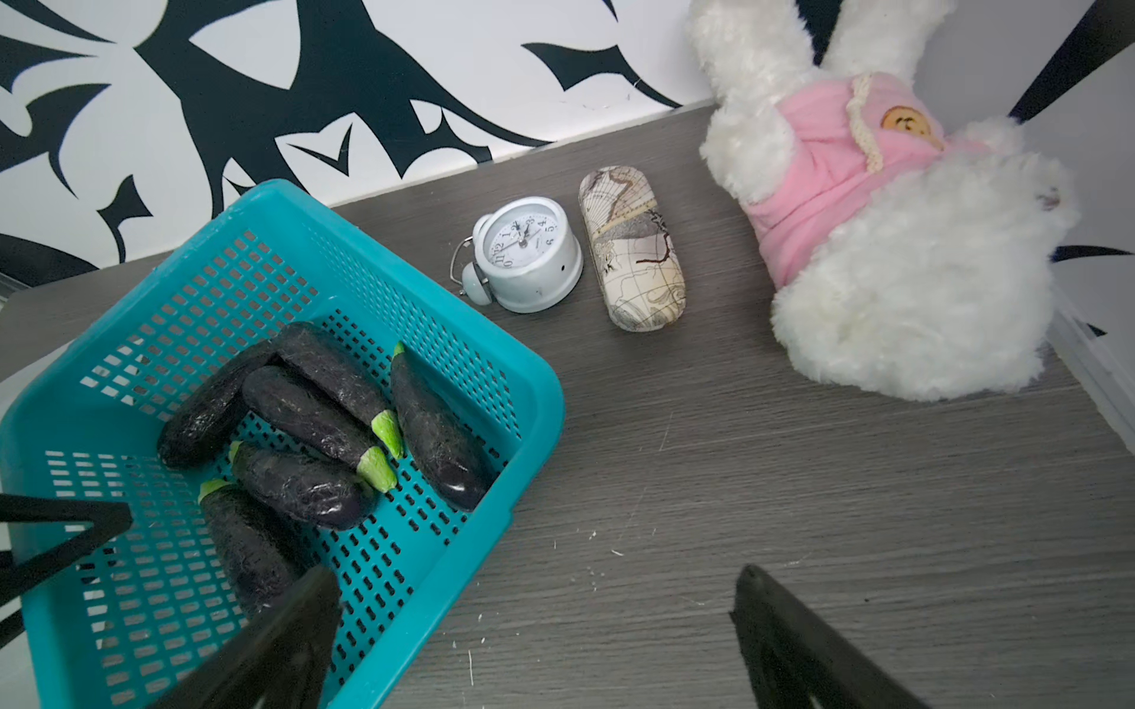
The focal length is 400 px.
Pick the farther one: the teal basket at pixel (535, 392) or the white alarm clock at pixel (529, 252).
I'd go with the white alarm clock.
